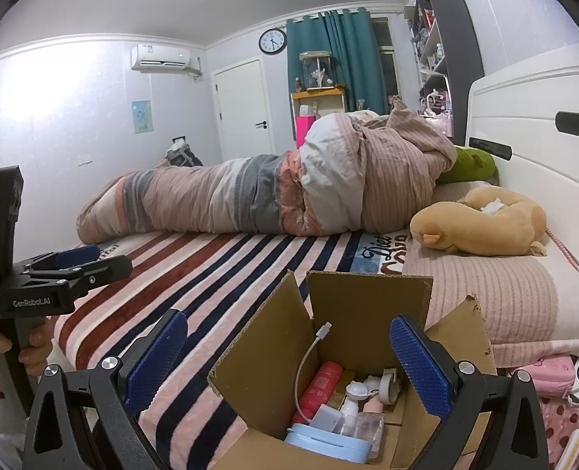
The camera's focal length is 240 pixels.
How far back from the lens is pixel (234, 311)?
45.9 cm.

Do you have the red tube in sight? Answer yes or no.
Yes.

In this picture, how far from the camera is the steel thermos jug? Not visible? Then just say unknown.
unknown

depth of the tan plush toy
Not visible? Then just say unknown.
35.7 cm.

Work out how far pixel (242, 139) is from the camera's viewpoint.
340.0 cm.

